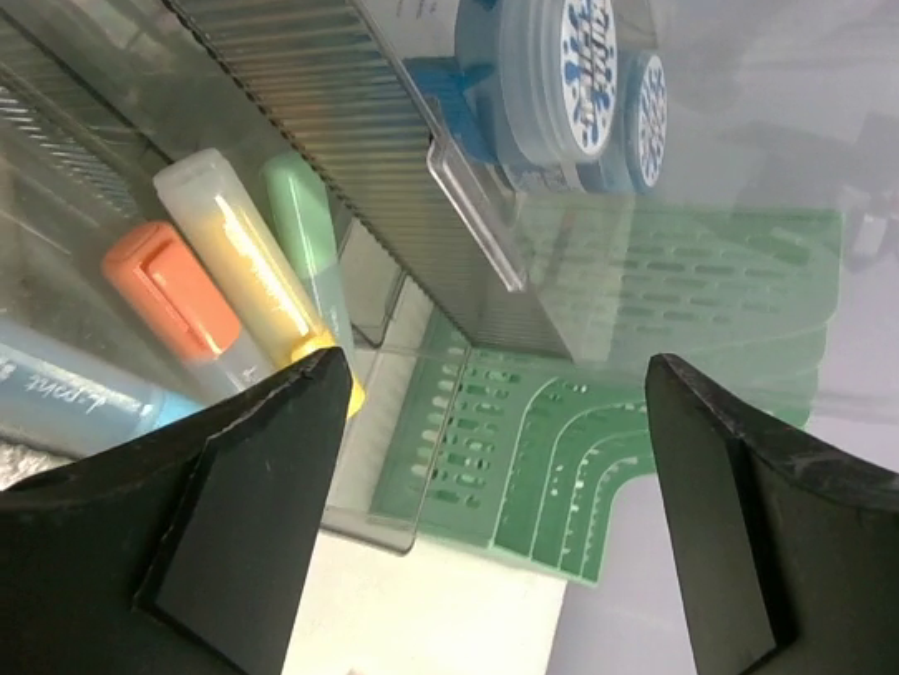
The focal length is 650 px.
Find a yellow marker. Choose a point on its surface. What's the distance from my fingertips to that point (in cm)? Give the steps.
Where the fingertips would meet: at (494, 365), depth ≈ 14.9 cm
Yellow marker: at (201, 189), depth ≈ 20.6 cm
Ahead = object depth - fingertip depth = 20.6 - 14.9 = 5.7 cm
Right of the fingertips ≈ -9.6 cm
Down from the fingertips ≈ -4.9 cm
Straight-line distance = √(ahead² + right² + down²) = √(5.7² + (-9.6)² + (-4.9)²) = 12.2 cm
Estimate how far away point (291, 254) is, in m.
0.24
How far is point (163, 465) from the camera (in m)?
0.08
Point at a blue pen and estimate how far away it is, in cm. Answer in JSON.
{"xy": [72, 405], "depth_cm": 17.4}
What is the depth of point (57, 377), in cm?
17.1
